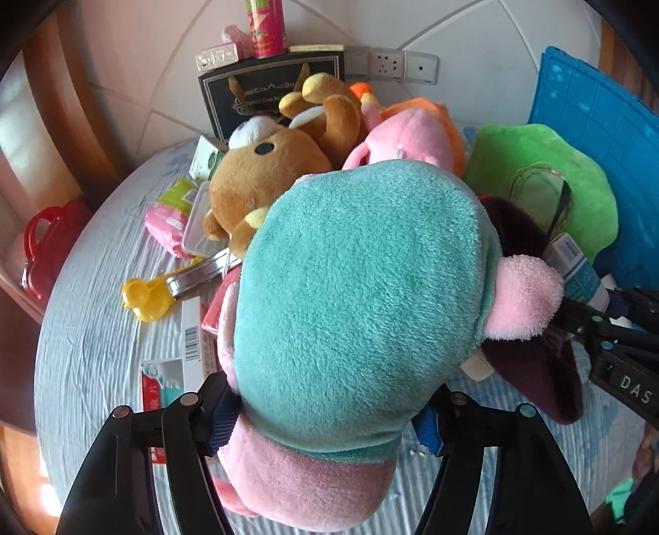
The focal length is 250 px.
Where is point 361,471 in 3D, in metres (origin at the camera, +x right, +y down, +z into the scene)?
(0.013, 0.066, 0.070)

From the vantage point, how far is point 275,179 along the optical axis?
0.16 m

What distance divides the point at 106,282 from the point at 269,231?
39.4 cm

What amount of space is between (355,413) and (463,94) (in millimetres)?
751

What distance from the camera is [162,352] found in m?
0.23

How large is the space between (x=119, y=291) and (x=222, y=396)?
332mm

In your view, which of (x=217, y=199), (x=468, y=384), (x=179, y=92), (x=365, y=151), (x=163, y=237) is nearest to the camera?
(x=365, y=151)

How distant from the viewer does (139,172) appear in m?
0.48

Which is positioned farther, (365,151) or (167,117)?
(167,117)

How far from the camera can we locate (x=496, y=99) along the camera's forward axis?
44.7 centimetres

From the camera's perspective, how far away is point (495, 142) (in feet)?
0.69

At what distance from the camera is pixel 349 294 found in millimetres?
59

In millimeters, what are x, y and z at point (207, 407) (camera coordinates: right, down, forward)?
(-39, 42, 71)

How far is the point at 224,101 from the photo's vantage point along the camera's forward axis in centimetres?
37.5

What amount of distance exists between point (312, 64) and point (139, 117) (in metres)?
0.49

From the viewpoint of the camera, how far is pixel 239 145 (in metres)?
0.17

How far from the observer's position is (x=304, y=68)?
13.23 inches

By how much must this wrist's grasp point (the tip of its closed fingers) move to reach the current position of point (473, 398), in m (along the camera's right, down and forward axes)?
(0.139, 0.075, 0.059)

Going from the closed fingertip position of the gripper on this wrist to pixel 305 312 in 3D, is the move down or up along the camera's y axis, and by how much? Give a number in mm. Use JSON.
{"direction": "up", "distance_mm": 27}

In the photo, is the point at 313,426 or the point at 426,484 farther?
the point at 426,484

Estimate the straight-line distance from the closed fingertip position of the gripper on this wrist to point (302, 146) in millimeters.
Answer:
141

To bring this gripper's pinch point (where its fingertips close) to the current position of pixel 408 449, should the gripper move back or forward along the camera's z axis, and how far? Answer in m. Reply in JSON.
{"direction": "forward", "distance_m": 0.043}

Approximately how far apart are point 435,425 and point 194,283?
237 mm

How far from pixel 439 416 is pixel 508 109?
0.83 m

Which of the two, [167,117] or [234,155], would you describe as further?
[167,117]

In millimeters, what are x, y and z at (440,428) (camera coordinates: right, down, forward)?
(35, 45, 63)

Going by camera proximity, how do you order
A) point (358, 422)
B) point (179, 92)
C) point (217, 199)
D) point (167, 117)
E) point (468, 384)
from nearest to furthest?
point (358, 422), point (217, 199), point (468, 384), point (179, 92), point (167, 117)
